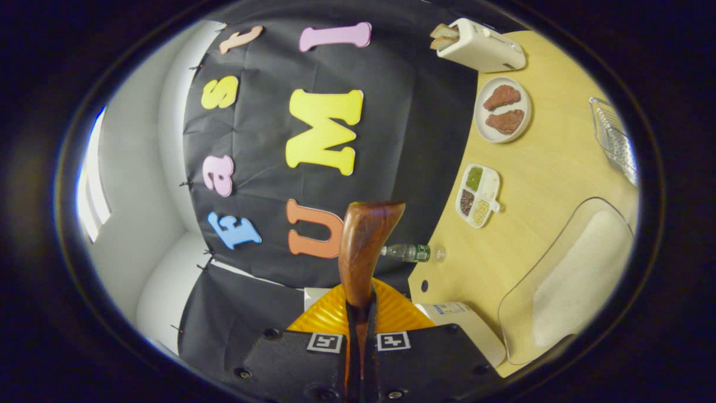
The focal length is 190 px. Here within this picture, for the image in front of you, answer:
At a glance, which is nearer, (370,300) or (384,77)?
(370,300)

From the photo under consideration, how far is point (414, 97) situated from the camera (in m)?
0.53

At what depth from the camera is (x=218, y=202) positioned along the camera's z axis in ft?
2.61

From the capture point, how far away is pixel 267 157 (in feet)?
2.31

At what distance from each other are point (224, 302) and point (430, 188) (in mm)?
1300

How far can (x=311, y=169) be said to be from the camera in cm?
71.8

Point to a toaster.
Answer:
(479, 45)

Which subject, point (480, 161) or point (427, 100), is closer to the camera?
point (480, 161)

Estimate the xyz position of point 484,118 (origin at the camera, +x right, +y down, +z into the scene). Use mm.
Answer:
(367, -277, 395)

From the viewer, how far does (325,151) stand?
26.67 inches

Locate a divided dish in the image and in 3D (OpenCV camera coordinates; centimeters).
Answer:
[478,195], at (33.9, -2.3, 44.3)

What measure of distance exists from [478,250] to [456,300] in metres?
0.19

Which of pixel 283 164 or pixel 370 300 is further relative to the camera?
pixel 283 164

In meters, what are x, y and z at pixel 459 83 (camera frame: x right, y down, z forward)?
(0.380, -0.506, 0.478)

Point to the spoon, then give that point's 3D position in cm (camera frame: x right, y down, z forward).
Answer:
(365, 248), at (0.3, 2.4, 8.2)

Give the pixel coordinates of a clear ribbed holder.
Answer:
(614, 137)

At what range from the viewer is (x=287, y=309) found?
790 millimetres

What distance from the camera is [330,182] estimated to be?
729 mm

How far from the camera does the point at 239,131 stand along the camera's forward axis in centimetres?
65.3

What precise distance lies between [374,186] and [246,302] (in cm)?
100.6

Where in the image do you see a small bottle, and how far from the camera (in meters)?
(409,252), 0.542 meters

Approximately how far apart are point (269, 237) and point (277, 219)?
0.478ft
